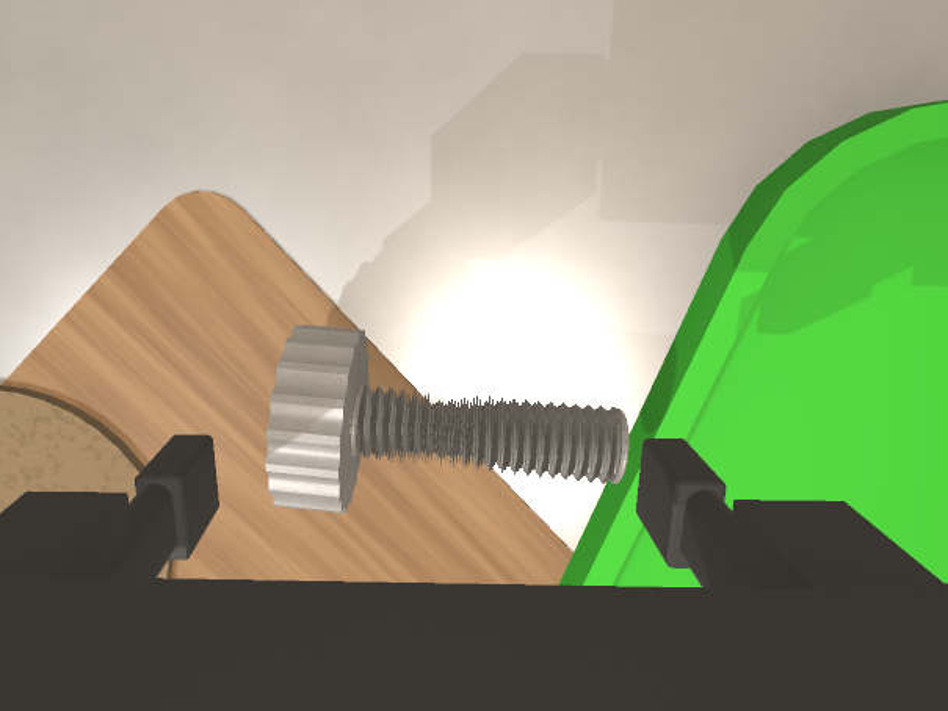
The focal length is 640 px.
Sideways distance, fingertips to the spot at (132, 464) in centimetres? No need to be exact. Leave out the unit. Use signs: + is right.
-9
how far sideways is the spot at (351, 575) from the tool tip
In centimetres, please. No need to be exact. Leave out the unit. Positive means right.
-2
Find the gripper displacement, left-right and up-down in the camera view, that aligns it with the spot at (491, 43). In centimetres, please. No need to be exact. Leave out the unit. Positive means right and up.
[2, 9]
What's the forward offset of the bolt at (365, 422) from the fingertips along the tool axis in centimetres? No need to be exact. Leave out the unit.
3
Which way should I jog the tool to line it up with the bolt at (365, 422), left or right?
left
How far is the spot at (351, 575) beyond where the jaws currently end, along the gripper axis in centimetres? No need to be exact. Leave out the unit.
6
